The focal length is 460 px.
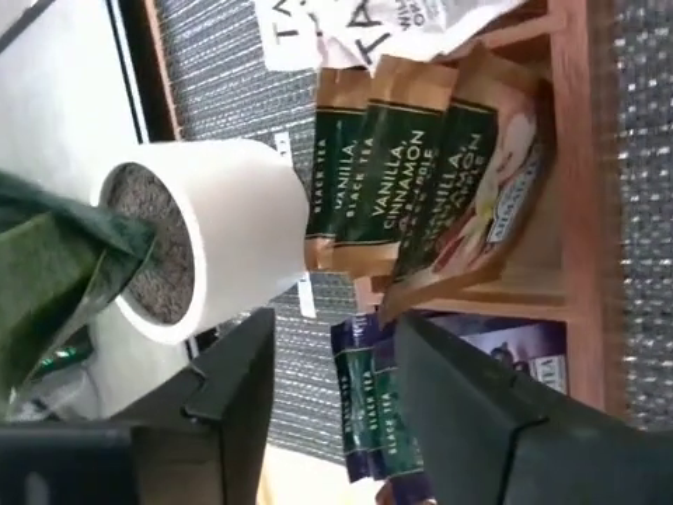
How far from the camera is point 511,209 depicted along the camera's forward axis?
0.468 ft

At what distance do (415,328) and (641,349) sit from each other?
0.376ft

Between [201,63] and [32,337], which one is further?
[201,63]

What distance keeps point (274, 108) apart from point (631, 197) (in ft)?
0.532

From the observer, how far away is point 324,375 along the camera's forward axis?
0.259m

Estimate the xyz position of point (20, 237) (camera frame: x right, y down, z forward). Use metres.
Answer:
(-0.098, -0.005, 0.133)

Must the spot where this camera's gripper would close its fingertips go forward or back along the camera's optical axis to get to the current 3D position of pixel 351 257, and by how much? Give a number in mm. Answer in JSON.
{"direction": "forward", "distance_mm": 34}

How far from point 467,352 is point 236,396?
0.042 meters

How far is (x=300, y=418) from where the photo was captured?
27.9cm

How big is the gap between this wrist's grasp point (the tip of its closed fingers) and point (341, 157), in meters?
0.051

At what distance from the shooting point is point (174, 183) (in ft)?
0.588

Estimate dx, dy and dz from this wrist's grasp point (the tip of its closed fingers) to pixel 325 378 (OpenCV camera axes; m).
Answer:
(-0.008, 0.051, 0.149)

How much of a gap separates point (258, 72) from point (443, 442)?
21.0 cm

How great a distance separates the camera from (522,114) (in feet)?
0.436

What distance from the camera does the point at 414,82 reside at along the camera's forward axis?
12.3cm

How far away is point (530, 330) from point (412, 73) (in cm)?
9.2

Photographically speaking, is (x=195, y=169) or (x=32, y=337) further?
(x=195, y=169)

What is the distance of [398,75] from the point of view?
0.396 feet

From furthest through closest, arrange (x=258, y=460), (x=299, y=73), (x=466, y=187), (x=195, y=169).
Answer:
(x=299, y=73)
(x=195, y=169)
(x=466, y=187)
(x=258, y=460)

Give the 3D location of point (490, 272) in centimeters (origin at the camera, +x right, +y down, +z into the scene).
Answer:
(4.9, 0.7, 15.1)

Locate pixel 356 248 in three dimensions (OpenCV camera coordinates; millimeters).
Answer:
(6, -1, 142)

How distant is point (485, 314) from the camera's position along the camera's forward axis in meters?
0.154

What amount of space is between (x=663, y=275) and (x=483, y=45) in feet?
0.317

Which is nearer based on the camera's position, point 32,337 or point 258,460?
point 258,460

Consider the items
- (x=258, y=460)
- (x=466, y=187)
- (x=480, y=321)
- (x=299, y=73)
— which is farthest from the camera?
(x=299, y=73)

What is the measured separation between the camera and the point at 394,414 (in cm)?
16.0

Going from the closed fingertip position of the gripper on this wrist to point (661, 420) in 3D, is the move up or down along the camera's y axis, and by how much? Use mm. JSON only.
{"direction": "down", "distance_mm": 38}
